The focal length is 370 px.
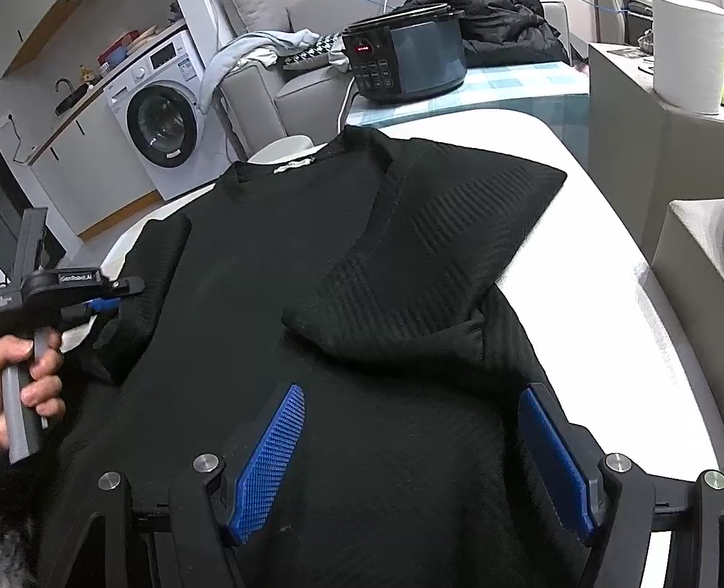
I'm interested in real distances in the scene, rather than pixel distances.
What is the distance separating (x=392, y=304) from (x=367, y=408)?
59 millimetres

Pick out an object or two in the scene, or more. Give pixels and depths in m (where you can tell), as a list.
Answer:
- paper roll (688, 62)
- dark rice cooker (407, 56): 0.650 m
- washing machine (158, 115): 1.648 m
- black knit shirt (253, 257): 0.315 m
- white table (602, 305): 0.184 m

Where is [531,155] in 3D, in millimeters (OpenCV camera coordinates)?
(162, -137, 309)

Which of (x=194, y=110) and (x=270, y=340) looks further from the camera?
(x=194, y=110)

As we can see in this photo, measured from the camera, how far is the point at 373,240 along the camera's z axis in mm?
253

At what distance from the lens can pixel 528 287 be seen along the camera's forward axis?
0.210 metres

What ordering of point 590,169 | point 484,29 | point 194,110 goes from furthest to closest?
1. point 194,110
2. point 484,29
3. point 590,169

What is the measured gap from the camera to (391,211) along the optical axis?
0.863 feet

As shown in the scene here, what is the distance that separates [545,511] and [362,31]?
0.846 meters

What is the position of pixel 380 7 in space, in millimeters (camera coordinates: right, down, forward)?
(41, -1508, 1476)

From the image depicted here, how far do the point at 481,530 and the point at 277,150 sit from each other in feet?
4.520

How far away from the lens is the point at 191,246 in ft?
1.219

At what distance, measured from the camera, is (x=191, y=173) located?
1.868 metres

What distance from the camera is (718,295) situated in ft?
0.371

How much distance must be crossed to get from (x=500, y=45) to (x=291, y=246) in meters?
0.910

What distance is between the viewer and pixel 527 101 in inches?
24.58

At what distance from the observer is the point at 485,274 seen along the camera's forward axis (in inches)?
7.40

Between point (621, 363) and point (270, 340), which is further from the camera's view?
point (270, 340)
